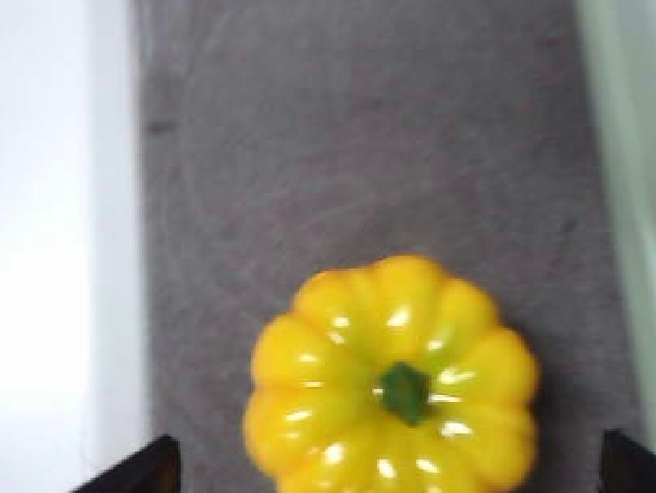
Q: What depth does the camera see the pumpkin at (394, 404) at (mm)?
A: ~177 millimetres
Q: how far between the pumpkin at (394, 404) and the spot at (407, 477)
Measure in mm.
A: ~18 millimetres
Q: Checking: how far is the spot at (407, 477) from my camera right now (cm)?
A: ~17.5 centimetres
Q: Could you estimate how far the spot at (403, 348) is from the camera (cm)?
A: ~18.5 centimetres
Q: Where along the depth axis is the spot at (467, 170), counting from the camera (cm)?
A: ~24.9 centimetres
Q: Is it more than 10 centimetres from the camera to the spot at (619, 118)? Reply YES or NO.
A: YES
